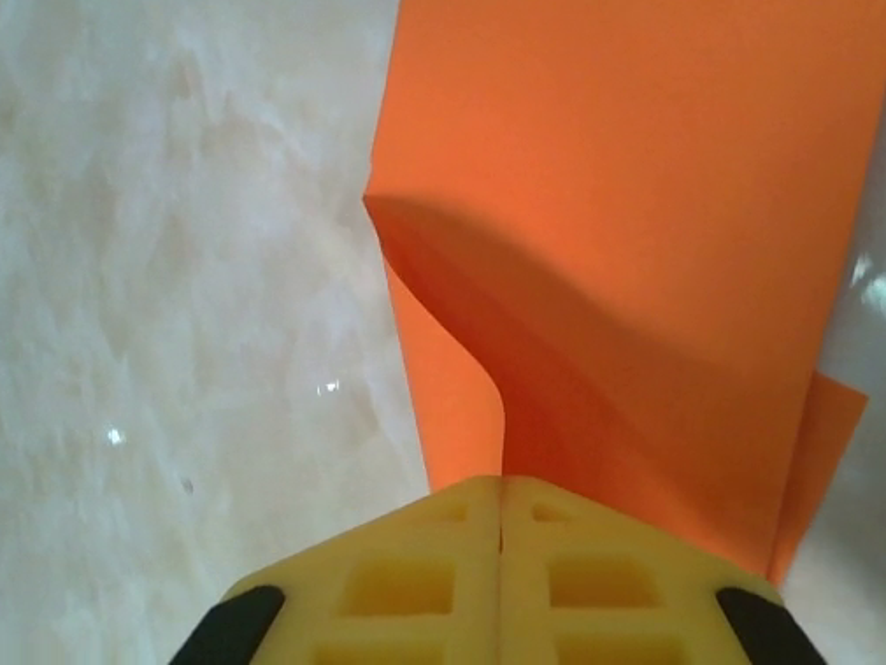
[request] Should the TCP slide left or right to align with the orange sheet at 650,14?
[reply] right
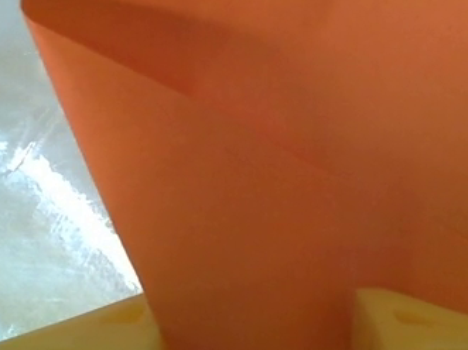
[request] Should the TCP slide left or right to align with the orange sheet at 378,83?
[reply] right
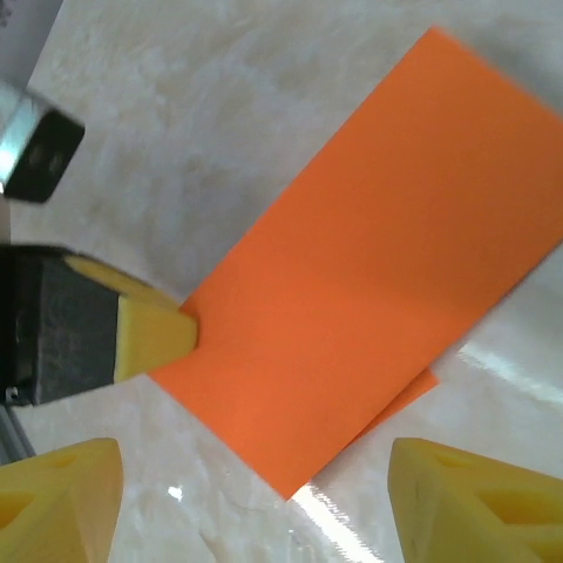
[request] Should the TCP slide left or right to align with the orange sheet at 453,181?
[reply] right
